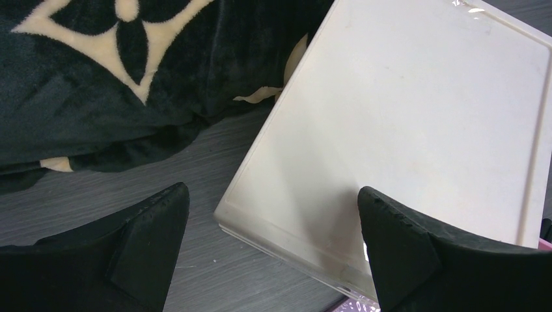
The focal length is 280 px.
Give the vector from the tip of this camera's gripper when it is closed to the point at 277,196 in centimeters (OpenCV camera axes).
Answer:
(0.3, 0.2, -0.6)

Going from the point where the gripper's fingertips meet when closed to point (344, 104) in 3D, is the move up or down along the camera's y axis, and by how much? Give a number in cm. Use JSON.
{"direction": "up", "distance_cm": 4.9}

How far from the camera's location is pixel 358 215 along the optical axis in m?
0.148

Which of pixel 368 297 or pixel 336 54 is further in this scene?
pixel 336 54

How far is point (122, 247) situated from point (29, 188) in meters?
0.357

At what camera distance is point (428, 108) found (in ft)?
0.579

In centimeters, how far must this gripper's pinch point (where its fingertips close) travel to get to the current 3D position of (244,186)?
1.6

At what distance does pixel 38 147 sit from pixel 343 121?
11.82 inches

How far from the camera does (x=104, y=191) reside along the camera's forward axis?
0.351 m

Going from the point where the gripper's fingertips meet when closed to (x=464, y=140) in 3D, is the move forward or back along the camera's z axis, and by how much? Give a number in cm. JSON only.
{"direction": "forward", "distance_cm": 2.4}

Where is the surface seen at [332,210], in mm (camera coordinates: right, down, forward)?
(30, 28, 146)

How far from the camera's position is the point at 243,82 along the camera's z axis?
0.321 meters

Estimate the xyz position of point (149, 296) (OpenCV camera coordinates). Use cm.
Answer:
(-4.7, 5.1, 10.3)

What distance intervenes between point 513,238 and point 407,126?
0.086 meters

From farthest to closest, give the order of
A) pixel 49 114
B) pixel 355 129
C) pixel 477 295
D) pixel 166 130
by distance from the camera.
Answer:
pixel 166 130
pixel 49 114
pixel 355 129
pixel 477 295

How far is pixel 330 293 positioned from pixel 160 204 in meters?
0.316

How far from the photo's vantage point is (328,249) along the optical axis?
140 mm

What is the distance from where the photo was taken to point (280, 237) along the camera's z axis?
0.137m

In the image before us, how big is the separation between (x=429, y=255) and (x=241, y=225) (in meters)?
0.084

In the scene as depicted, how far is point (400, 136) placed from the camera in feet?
0.549

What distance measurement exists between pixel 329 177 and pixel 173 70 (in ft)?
0.650

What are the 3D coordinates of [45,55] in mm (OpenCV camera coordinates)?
(-181, -80, 218)

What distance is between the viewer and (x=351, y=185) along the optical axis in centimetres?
15.3

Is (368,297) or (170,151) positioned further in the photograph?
(170,151)

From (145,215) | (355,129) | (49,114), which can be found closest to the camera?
(145,215)

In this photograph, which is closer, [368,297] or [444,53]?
[368,297]

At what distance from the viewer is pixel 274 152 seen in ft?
0.494
